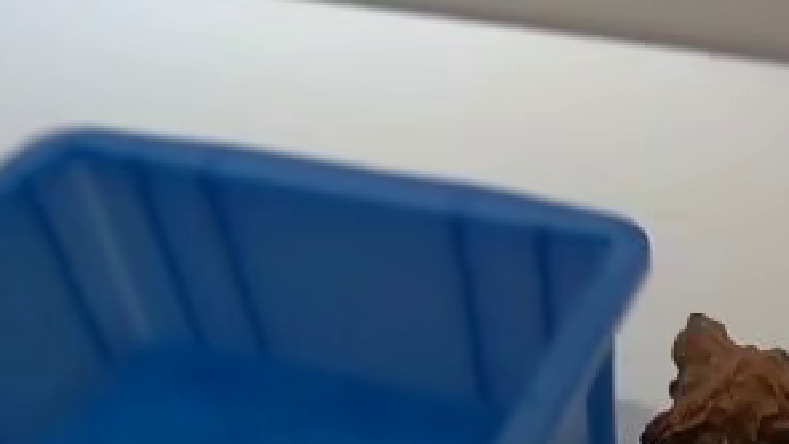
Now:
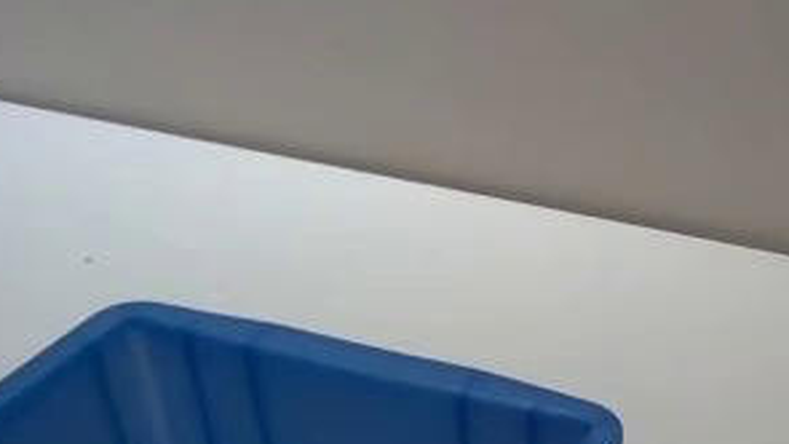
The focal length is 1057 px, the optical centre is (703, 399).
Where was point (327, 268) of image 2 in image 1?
[309, 109]
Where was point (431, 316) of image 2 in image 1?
[428, 154]
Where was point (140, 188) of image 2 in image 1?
[99, 35]
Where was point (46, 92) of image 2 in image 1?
out of view
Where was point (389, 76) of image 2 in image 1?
out of view
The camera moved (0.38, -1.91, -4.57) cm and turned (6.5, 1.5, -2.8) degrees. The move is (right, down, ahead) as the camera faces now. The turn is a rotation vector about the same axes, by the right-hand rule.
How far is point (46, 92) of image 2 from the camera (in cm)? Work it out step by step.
In image 1: out of view, so can't triangulate
Depth by eye ≈ 61.4 cm
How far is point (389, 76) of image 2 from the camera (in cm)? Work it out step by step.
In image 1: out of view, so can't triangulate
Depth by eye ≈ 56.5 cm
